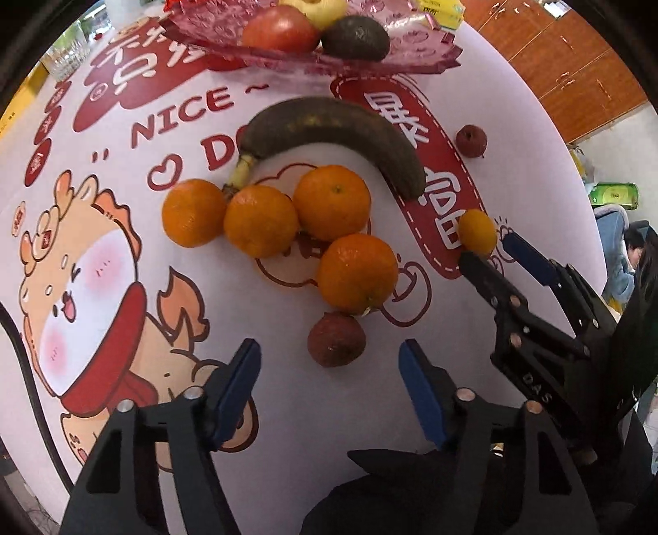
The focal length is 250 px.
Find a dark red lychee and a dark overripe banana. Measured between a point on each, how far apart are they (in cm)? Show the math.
Dark red lychee: pixel (337, 339), depth ≈ 12.7 cm
Dark overripe banana: pixel (337, 131), depth ≈ 15.1 cm
Gap in the image plane ≈ 13.0 cm
Depth gap = 15.1 - 12.7 = 2.4 cm
Total distance = √(gap in the image plane² + depth gap²) = √(13.0² + 2.4²) = 13.2 cm
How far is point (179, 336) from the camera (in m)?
0.134
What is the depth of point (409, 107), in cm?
19.2
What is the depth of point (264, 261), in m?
0.151
